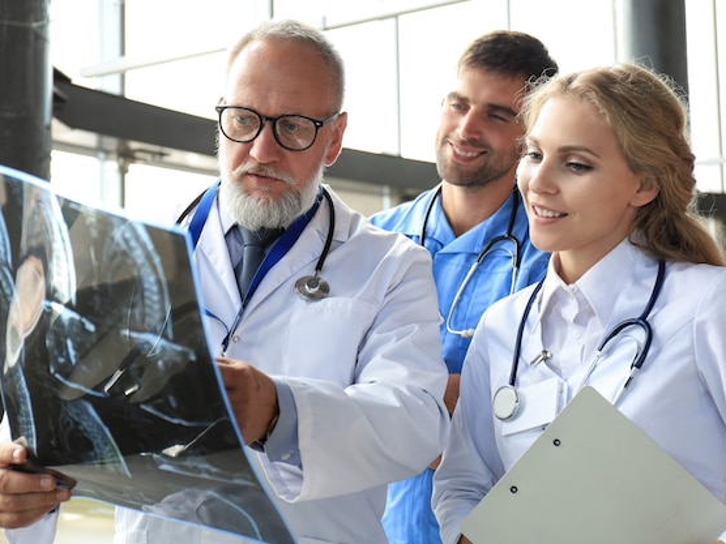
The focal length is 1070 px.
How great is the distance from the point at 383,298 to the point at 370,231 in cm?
16

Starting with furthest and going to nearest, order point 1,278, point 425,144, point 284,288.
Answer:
point 425,144
point 284,288
point 1,278

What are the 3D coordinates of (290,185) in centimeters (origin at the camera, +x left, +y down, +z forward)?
(11, -13, 158)

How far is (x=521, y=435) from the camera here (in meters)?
1.56

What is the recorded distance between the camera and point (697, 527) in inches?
54.3

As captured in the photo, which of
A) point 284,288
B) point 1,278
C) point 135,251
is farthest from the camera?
point 284,288

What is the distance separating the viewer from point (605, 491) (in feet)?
4.59

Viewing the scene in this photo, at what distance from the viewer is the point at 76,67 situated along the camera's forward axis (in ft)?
24.7

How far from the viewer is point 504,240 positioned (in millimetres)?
2230

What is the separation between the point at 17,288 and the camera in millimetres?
1159

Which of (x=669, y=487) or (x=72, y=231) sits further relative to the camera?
(x=669, y=487)

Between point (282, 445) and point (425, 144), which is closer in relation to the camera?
point (282, 445)

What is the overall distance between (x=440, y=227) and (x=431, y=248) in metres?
0.05

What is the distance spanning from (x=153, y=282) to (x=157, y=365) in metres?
0.09

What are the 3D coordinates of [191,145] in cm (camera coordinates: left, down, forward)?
(116, -86, 723)

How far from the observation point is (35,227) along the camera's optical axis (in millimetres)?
1086

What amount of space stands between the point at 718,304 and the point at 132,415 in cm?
81

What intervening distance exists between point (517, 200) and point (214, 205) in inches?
33.7

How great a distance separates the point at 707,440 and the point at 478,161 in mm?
986

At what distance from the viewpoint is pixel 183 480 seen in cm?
110

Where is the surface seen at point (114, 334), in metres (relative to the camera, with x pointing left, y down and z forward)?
(0.25, 0.06, 1.06)

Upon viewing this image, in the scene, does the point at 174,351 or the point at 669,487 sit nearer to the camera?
the point at 174,351

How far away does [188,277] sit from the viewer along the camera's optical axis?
97 centimetres
